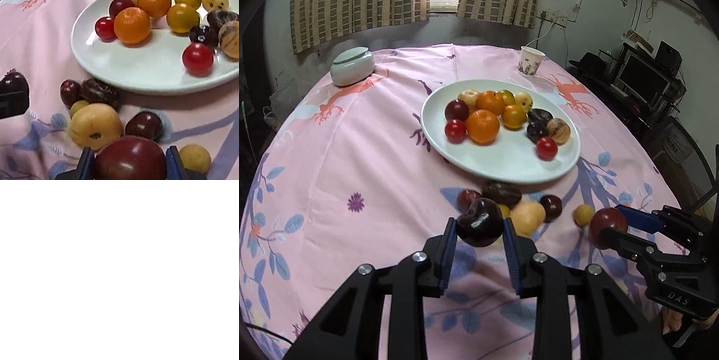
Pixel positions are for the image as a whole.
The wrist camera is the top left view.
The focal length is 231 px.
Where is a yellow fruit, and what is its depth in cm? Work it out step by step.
Pixel: (96, 126)
Edge pixels: (72, 140), (116, 112)
Span in pixels = sqrt((116 - 72)^2 + (140 - 112)^2) = 52 px
True span: about 4.6 cm
Distance = focal length * true span / span in pixels = 231 * 4.6 / 52 = 20.4 cm
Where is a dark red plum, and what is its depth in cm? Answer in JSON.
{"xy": [131, 169], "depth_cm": 11.1}
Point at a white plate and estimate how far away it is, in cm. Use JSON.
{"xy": [154, 71], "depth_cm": 25.7}
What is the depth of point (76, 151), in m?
0.213
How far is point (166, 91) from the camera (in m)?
0.201
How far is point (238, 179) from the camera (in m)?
0.166
